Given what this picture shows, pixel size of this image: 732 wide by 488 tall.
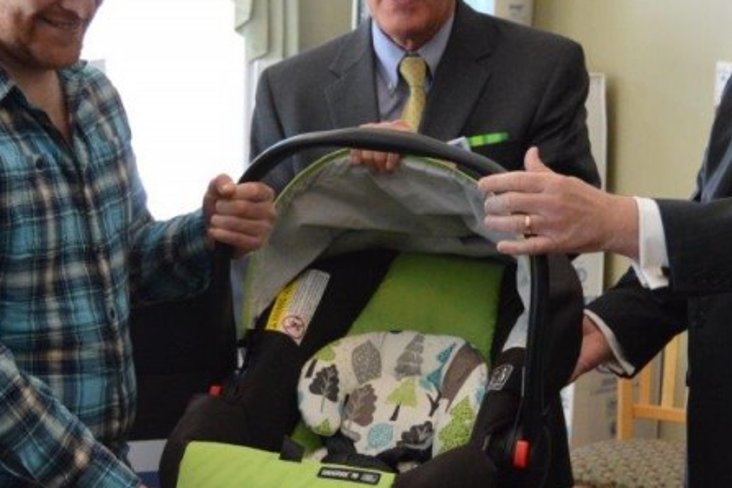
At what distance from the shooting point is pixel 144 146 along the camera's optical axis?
5964mm

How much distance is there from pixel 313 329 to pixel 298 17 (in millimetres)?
3962

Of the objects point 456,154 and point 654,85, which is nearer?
point 456,154

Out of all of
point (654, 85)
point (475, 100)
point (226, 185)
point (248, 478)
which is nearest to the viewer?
point (248, 478)

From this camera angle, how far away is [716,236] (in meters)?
1.95

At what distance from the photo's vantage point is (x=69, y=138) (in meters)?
1.81

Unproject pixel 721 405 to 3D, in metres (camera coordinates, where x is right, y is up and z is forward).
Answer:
(0.52, -0.24, 2.17)

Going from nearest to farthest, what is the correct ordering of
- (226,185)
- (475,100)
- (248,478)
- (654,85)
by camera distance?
(248,478), (226,185), (475,100), (654,85)

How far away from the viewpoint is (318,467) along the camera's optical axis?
159 cm

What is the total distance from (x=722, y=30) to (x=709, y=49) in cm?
9

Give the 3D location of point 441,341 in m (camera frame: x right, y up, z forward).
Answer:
(0.10, -0.14, 2.04)

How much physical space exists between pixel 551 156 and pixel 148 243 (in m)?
0.67

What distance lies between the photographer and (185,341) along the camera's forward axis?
2284 mm

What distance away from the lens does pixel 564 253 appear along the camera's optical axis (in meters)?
1.88

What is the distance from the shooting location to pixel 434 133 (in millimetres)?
2311

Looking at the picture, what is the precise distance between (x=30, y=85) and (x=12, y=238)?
20 centimetres

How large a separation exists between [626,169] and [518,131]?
8.62 feet

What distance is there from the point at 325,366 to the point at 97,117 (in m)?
0.46

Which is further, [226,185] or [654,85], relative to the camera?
[654,85]

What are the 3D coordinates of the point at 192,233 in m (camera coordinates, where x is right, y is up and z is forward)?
(-0.24, 0.01, 1.99)

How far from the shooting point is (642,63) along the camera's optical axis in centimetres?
476

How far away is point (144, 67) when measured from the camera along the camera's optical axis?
5.93 m
